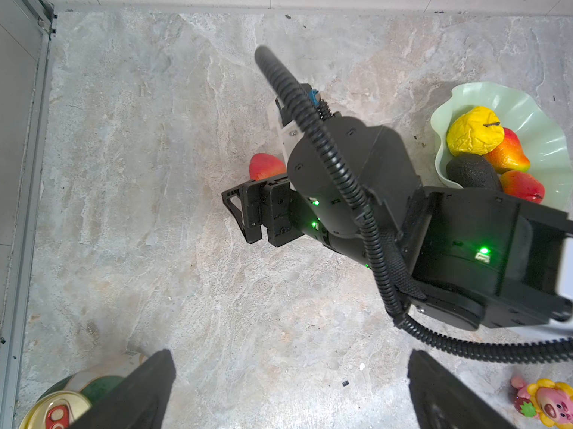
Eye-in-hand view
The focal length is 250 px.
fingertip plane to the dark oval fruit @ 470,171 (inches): 12.6
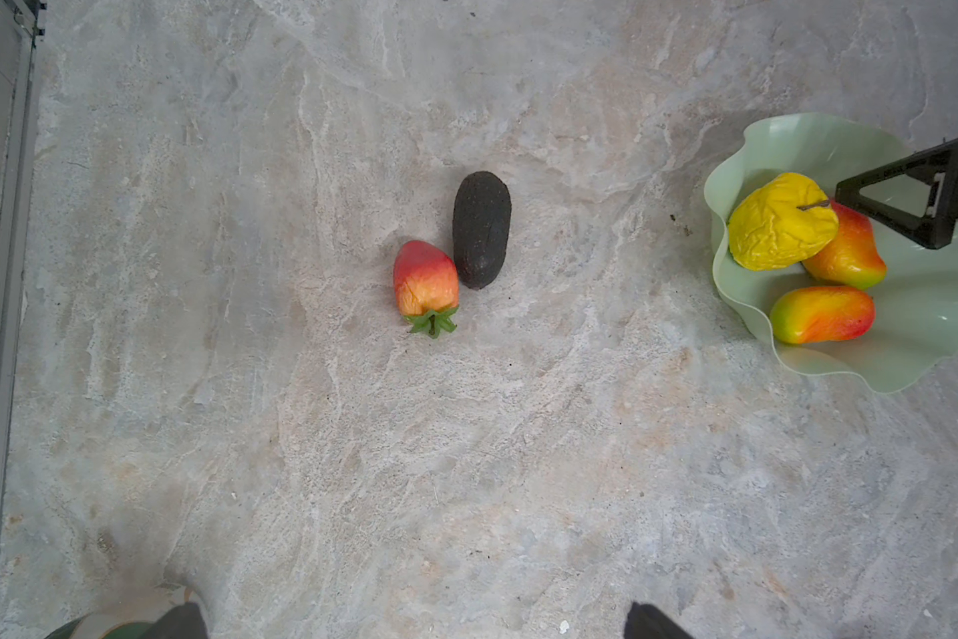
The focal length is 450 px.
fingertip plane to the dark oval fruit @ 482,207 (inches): 12.6
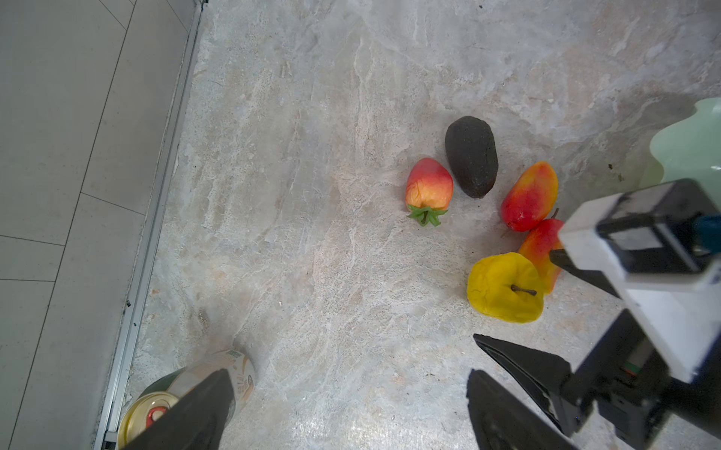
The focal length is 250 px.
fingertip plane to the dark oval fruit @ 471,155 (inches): 9.2
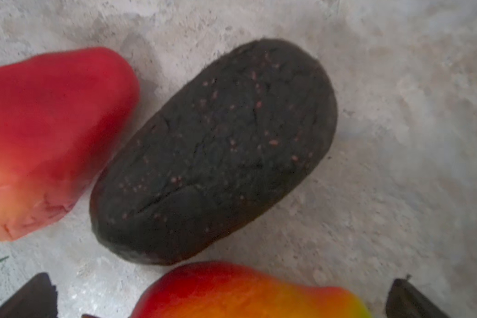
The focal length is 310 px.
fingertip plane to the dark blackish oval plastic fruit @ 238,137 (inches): 0.7
